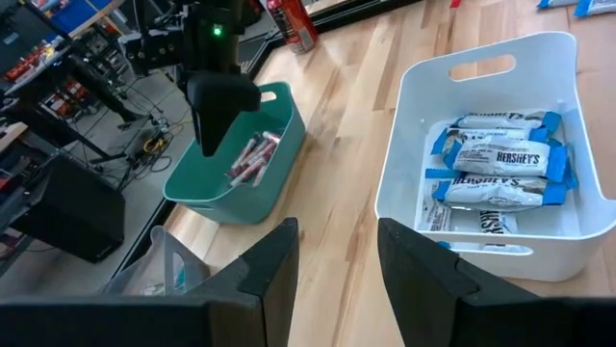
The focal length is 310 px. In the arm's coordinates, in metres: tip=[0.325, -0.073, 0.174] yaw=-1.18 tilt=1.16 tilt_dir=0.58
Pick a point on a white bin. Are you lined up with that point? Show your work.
White bin: at (414, 96)
Going straight down, the gripper lands: below the picture
Offset right in the picture ≈ 0.055 m
Offset up in the picture ≈ 0.223 m
Picture right, in the arm's axes = (cos(yaw), sin(yaw)) = (cos(-1.18), sin(-1.18)) = (0.381, -0.925)
Picture up, in the arm's axes = (-sin(yaw), cos(yaw)) = (0.925, 0.381)
Move = offset right · picture right + offset up · picture up = 0.055 · (0.381, -0.925) + 0.223 · (0.925, 0.381) = (0.227, 0.034) m
Goal = tip + move = (0.325, -0.073) + (0.227, 0.034) = (0.552, -0.039) m
Distance to move = √(0.227² + 0.034²) = 0.230 m
Lined up (within 0.02 m)? 0.230 ≥ 0.02, so no
